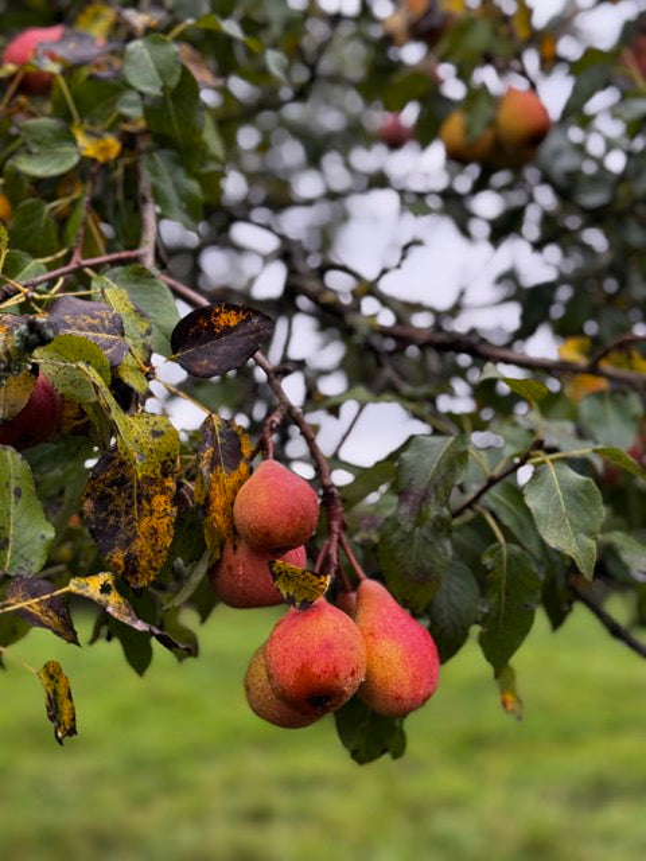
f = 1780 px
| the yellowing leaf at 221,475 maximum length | 7.4 centimeters |
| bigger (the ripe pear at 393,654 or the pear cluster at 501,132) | the pear cluster |
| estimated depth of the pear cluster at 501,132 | 186.2 centimeters |
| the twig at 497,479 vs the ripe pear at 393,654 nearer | the ripe pear |
